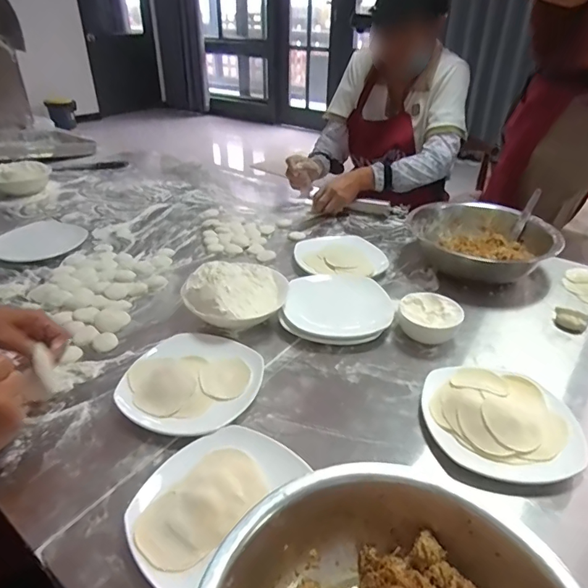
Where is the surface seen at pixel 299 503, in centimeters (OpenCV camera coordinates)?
(0.5, 18.6, 39.6)

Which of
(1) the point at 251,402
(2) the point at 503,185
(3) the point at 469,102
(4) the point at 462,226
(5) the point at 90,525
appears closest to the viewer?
(5) the point at 90,525

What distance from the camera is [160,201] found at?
4.019 ft

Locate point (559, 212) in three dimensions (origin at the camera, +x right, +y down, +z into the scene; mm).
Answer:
(712, -217, 1196)

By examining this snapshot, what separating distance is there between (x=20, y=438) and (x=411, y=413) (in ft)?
1.585

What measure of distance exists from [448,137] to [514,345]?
63.6 cm

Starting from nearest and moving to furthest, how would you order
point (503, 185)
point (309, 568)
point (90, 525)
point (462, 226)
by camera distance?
point (309, 568) < point (90, 525) < point (462, 226) < point (503, 185)

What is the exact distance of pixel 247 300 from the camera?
2.335ft

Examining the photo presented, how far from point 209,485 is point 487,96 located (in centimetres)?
107.7

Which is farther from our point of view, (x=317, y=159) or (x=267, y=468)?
(x=317, y=159)

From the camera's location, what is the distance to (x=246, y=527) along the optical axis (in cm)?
37.4

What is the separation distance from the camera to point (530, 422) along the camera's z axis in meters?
0.536

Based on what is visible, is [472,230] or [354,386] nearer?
[354,386]

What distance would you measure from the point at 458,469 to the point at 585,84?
3.124 ft

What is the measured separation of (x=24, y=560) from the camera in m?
0.522

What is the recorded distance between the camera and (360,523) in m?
0.420

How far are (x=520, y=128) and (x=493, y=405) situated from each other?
94.2 centimetres

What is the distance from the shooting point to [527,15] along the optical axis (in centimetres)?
96.5

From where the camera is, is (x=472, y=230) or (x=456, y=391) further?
(x=472, y=230)

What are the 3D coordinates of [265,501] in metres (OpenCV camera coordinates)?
(-0.025, 0.183, 0.393)

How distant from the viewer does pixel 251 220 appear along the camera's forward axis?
1088mm

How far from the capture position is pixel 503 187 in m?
1.302

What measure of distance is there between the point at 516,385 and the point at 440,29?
3.095ft
